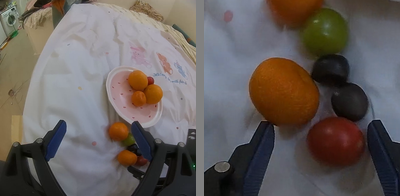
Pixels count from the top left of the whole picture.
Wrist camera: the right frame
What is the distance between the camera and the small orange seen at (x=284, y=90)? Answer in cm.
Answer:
11.2 cm
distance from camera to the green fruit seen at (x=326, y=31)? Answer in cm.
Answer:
12.7 cm
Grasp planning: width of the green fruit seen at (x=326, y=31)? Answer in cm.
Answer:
3.2 cm
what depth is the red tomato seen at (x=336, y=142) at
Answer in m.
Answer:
0.104 m
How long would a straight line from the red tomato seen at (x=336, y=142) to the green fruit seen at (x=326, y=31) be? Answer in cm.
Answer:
6.4 cm
